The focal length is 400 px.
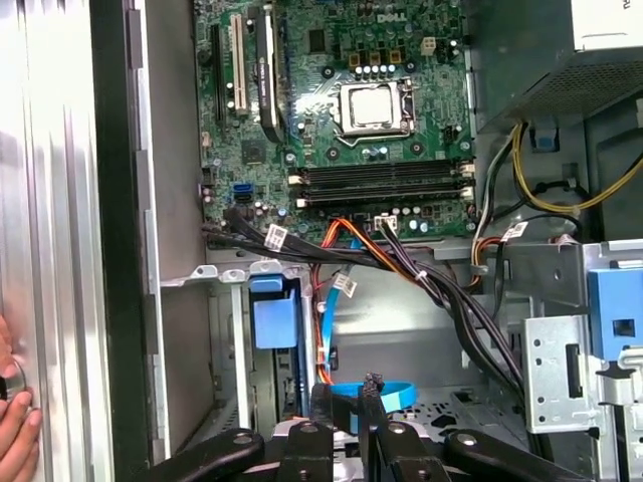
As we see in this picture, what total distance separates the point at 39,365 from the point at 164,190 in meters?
0.251

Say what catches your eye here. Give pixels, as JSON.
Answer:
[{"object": "blue cable", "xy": [399, 395]}]

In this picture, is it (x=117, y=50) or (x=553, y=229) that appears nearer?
(x=117, y=50)

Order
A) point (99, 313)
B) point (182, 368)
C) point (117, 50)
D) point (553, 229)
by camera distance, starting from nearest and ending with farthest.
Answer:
point (117, 50)
point (182, 368)
point (553, 229)
point (99, 313)

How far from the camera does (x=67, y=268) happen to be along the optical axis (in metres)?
0.380

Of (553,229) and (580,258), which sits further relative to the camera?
(553,229)

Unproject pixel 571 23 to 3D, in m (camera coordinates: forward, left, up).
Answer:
(0.215, -0.137, 0.122)

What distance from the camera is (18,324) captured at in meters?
0.380

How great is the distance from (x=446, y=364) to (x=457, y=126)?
0.216 meters

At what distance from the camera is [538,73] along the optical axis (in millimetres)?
253

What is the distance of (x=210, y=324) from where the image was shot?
1.213 feet

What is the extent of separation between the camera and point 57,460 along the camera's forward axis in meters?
0.380

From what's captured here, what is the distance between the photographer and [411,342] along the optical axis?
370 millimetres

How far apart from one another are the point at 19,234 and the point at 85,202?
7.2 cm

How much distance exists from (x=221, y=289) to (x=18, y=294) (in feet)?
0.658

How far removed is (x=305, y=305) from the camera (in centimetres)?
22.7

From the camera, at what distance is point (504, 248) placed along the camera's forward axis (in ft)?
0.954

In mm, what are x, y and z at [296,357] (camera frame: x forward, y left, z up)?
(223, 14, -63)
